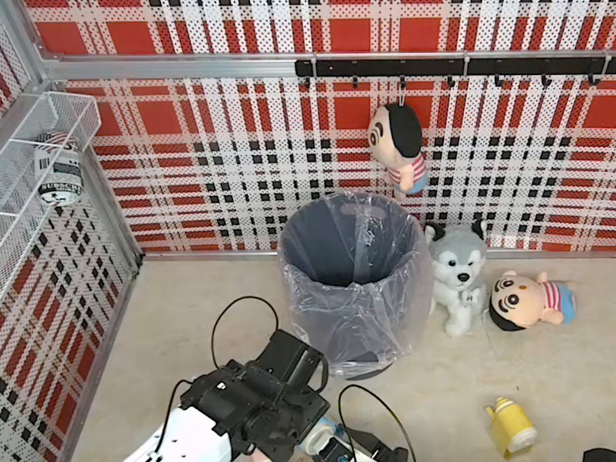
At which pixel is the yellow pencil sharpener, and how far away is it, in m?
(514, 430), 0.882 m
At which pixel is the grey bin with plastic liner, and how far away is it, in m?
(356, 268), 0.990 m
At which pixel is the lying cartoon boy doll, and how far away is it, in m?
(518, 302), 1.042 m
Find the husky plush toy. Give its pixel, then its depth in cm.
(459, 253), 97.0 cm
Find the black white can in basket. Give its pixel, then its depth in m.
(59, 170), 0.789 m
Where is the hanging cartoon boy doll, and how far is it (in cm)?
(397, 134), 92.1 cm
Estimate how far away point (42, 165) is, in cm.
78.6
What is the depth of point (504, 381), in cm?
102.7
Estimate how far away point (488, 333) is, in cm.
109.9
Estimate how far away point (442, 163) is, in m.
1.117
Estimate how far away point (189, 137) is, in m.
1.047
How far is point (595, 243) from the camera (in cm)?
126.7
